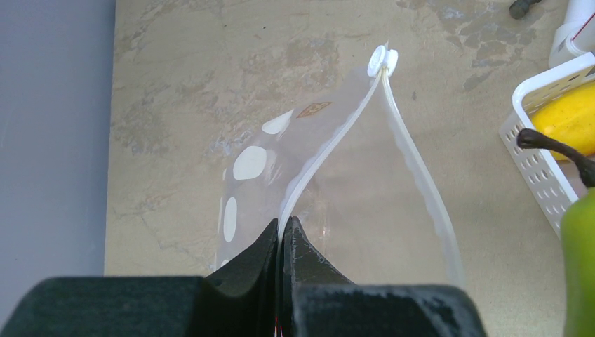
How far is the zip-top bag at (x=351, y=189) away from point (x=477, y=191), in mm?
Approx. 132 millimetres
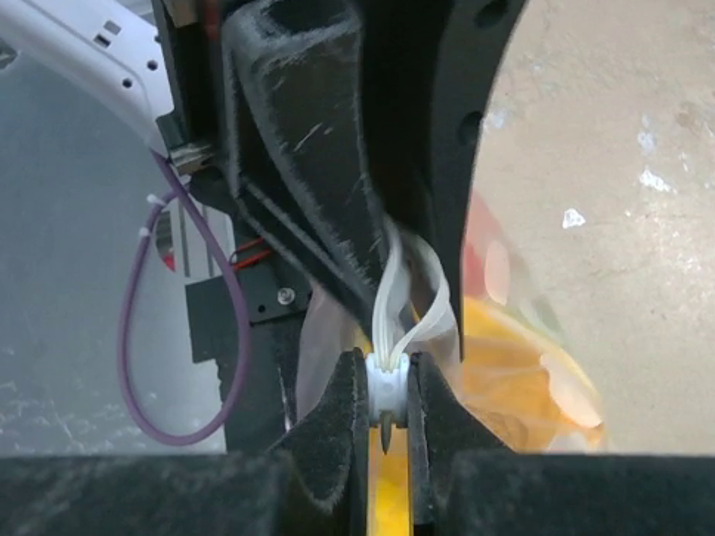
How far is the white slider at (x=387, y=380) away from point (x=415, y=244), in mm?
Approx. 57 millimetres
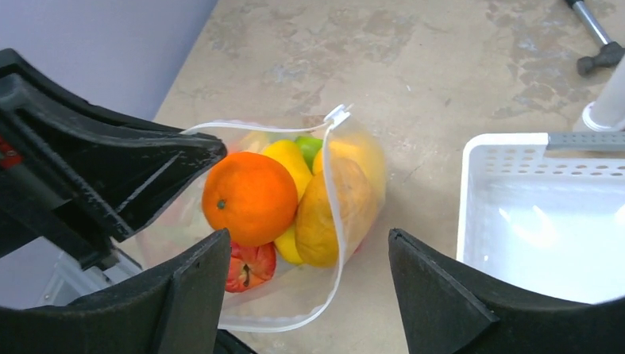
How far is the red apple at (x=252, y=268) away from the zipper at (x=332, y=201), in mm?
Approx. 110 millimetres
